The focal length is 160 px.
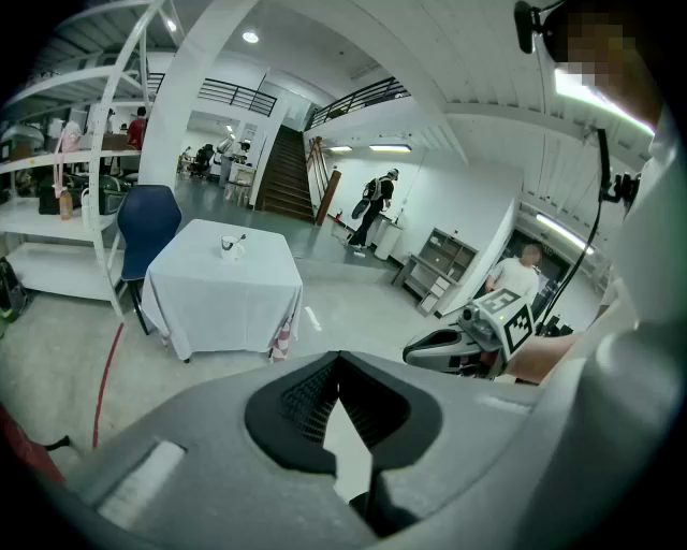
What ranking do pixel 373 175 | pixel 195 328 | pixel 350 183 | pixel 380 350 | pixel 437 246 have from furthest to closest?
pixel 350 183, pixel 373 175, pixel 437 246, pixel 380 350, pixel 195 328

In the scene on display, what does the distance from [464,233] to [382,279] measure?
1649mm

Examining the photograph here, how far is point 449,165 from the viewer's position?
2.459 metres

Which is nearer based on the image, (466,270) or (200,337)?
(200,337)

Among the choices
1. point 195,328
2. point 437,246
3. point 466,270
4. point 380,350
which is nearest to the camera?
point 195,328

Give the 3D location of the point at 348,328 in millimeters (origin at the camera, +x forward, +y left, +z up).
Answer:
(1658, -65, -582)

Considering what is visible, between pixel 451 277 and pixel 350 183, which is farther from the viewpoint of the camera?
pixel 350 183

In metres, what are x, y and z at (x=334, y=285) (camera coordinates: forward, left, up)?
(2.261, 0.109, -0.169)

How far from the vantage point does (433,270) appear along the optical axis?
2.612 meters

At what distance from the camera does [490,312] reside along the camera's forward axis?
0.181 m

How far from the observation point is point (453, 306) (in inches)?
104.87

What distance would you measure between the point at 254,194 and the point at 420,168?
135.48 inches

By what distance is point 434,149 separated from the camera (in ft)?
8.728

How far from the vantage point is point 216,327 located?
2.138 feet

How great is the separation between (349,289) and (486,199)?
2.735m

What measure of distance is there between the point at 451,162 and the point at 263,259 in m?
3.644

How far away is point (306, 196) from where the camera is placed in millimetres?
3890

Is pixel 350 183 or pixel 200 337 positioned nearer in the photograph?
pixel 200 337

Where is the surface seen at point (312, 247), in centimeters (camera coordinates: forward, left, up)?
(231.4, 42.5, 37.3)

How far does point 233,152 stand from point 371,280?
4.848 metres

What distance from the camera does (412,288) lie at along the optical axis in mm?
3012

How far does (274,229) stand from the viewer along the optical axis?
7.942ft

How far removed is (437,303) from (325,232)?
2.525 meters
